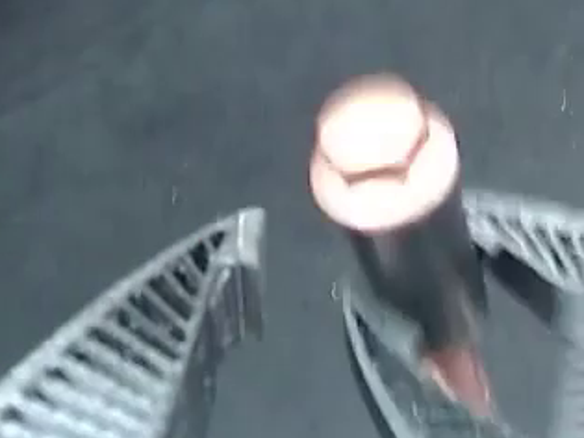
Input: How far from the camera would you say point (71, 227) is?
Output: 9.8 inches
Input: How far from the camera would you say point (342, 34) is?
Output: 10.7 inches
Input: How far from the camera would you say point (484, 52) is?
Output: 11.1 inches
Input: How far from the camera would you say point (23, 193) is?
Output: 9.8 inches
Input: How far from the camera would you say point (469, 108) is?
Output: 10.9 inches
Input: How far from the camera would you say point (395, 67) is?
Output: 10.8 inches
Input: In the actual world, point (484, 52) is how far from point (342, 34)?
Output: 2.0 inches
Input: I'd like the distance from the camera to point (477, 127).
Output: 10.9 inches
